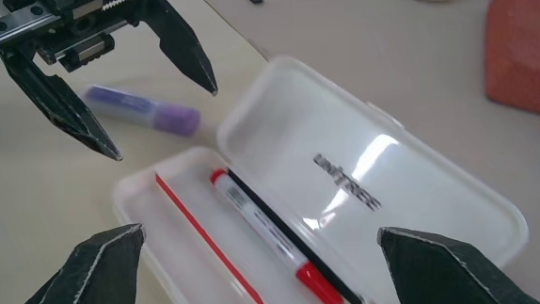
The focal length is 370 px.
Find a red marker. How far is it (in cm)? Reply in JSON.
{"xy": [307, 272], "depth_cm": 22.8}
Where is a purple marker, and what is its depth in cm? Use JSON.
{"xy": [168, 117], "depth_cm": 31.6}
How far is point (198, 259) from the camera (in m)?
0.242
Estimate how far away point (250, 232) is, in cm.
25.3
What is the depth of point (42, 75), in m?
0.192
